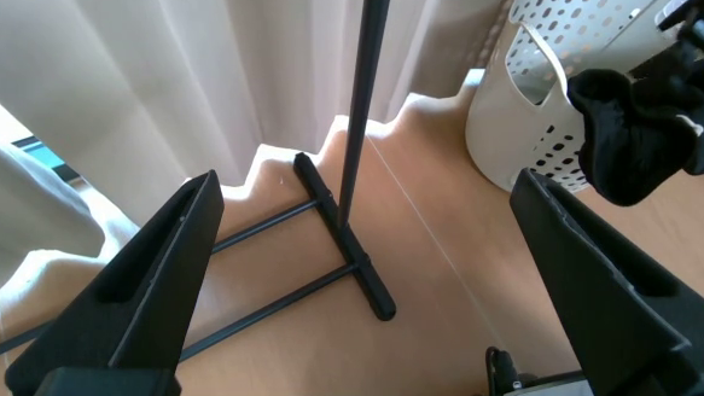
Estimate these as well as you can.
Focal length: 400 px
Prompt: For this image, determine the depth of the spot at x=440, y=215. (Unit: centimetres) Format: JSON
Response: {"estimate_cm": 88.8}

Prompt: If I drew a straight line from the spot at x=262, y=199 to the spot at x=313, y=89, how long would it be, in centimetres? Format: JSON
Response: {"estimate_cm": 29.1}

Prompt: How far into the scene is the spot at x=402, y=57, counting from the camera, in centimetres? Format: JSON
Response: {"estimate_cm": 76.1}

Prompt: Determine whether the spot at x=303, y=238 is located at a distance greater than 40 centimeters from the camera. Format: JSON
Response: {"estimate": true}

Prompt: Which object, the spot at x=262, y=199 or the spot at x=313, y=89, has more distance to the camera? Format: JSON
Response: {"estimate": "spot at x=262, y=199"}

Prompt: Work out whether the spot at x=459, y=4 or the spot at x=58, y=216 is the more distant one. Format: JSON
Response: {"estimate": "spot at x=459, y=4"}

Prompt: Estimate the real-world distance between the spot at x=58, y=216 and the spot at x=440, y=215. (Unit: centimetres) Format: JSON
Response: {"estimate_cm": 73.0}

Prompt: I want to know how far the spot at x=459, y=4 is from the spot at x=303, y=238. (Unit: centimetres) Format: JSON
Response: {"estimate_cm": 55.9}

